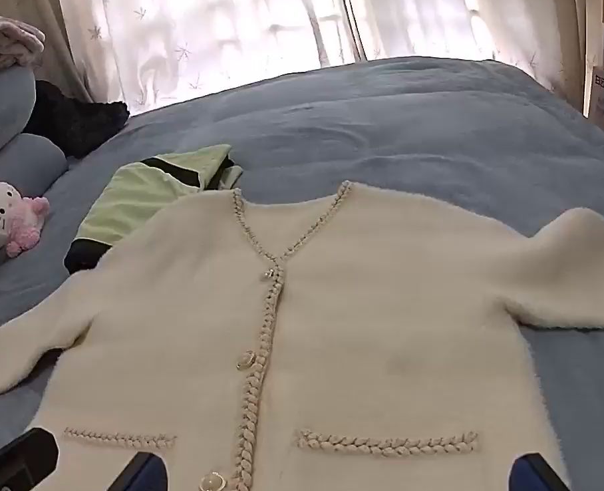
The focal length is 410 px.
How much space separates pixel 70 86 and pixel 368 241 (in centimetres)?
154.2

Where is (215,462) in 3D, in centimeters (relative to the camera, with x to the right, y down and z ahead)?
(-7.2, 16.8, 28.5)

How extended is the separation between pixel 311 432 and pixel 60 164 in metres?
1.23

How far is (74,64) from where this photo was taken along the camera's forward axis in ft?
4.38

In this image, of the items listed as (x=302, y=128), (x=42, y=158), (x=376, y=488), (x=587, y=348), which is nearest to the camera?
(x=376, y=488)

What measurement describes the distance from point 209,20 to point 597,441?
1.58m

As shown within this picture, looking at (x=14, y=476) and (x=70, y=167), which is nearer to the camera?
(x=14, y=476)

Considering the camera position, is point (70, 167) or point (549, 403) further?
point (70, 167)

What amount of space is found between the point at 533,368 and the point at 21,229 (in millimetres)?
1013

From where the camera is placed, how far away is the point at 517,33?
1.11 m

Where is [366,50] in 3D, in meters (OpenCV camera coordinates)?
(0.207, -0.709, 1.325)

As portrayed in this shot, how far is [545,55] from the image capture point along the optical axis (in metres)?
1.07

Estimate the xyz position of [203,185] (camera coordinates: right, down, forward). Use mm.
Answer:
(-165, -105, 669)

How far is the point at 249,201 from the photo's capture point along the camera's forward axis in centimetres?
66.4

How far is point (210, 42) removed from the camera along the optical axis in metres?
1.36

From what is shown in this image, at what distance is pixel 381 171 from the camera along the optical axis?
659 mm

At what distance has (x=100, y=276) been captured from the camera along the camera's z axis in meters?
0.56

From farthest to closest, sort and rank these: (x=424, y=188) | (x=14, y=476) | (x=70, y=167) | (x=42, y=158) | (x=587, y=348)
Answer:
(x=70, y=167), (x=42, y=158), (x=424, y=188), (x=587, y=348), (x=14, y=476)

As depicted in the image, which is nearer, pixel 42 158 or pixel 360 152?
pixel 360 152

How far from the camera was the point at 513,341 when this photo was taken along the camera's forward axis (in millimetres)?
333

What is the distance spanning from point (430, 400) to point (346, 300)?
0.15 metres

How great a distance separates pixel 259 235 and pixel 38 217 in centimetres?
65.9

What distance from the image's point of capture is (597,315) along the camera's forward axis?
13.04 inches
